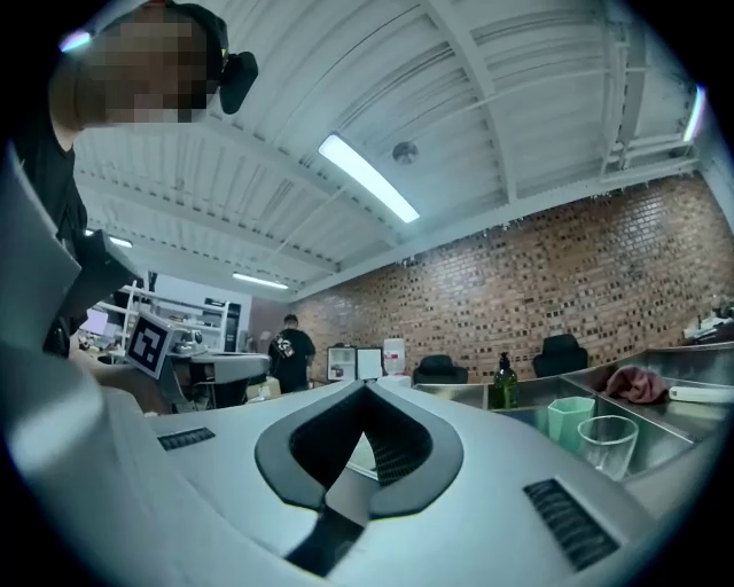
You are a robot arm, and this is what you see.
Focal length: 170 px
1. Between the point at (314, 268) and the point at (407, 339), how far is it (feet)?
10.8 feet
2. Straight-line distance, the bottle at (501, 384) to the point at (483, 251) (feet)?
7.8 feet
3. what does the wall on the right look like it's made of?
it looks like it's made of brick.
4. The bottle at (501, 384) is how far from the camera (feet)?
1.2 feet
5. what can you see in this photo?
there's a gripper up front, a green cup, a clear cup, a dark green pump bottle, a reddish cloth, some black chairs, two people and a brick wall.
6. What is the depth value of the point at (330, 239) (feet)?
11.5 feet
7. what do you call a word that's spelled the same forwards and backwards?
it's called a palindrome.
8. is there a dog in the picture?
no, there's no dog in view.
